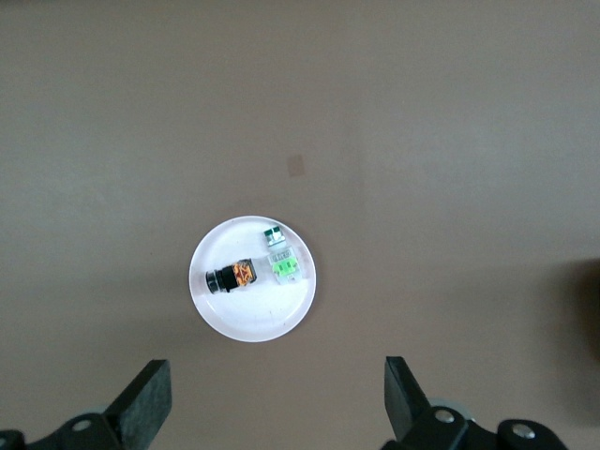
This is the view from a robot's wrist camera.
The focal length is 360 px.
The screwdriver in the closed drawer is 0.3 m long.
Question: What's the depth to the plate at <254, 326>?
Answer: 54.5 cm

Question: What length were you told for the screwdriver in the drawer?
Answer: 0.3 m

Question: If I wanted my jaws lined up with the spot at <235, 276>, how far would I slide sideways?
Answer: 8.5 cm to the left

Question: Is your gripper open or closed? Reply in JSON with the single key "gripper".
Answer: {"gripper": "open"}

Question: How far ahead of the fingertips is the spot at <235, 276>, measured along the gripper's pointing direction?
Answer: 34.8 cm

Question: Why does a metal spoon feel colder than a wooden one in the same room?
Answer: Metal conducts heat away from your hand faster than wood does.

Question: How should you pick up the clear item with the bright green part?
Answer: Grip it gently by its sides and lift it straight up so that you don't knock the item next to it.

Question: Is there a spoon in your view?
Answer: No, there isn't.

